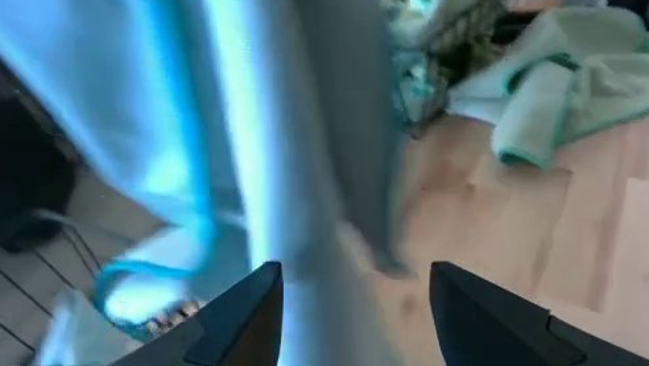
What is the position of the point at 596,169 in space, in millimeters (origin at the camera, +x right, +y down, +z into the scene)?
(256, -12, 404)

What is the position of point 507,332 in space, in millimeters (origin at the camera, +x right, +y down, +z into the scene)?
(30, 25, 69)

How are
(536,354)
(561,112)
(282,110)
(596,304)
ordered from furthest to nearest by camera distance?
(561,112) > (596,304) > (282,110) > (536,354)

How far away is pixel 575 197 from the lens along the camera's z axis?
1.261ft

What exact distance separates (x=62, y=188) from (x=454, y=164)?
2.518m

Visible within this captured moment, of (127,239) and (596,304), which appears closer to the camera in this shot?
(596,304)

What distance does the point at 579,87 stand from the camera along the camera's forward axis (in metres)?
0.455

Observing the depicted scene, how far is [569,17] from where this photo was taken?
0.526 meters

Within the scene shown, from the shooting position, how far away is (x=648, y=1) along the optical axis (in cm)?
54.6

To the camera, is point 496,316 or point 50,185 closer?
point 496,316

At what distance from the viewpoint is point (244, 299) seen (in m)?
0.081

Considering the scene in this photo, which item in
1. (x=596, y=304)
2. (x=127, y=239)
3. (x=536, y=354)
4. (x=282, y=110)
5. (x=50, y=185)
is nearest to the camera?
(x=536, y=354)

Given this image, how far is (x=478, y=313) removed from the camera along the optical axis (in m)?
0.079

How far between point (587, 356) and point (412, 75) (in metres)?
0.442

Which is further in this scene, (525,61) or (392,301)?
(525,61)

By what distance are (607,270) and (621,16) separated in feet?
1.195

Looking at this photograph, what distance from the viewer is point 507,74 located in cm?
46.7

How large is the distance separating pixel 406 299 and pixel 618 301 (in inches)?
5.85

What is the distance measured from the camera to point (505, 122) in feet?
1.417

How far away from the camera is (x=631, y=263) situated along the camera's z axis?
0.320 metres

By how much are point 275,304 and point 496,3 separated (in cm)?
53.2

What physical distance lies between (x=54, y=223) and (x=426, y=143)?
227.4 centimetres

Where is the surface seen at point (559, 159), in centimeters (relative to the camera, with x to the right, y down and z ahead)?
(23.4, -2.3, 42.8)
